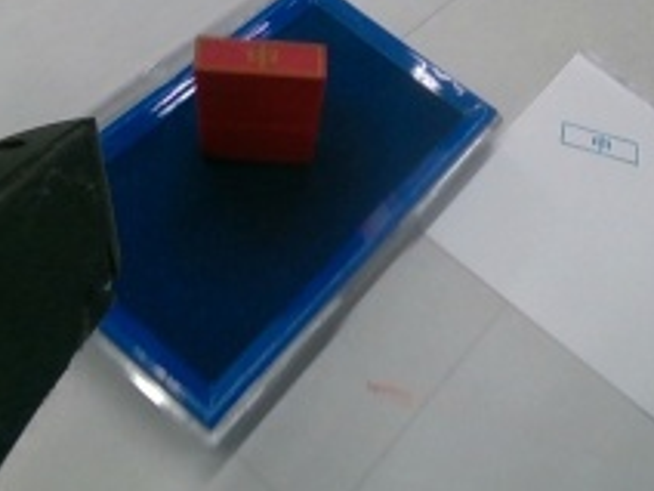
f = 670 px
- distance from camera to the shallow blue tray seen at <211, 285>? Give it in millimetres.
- 185 mm.
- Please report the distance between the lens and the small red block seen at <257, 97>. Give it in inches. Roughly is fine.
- 7 in.
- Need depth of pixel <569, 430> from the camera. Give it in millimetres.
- 191 mm.
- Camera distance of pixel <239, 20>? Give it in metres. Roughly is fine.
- 0.24 m.
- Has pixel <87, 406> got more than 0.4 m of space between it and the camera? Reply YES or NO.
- NO.
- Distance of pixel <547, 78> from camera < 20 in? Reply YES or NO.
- YES.
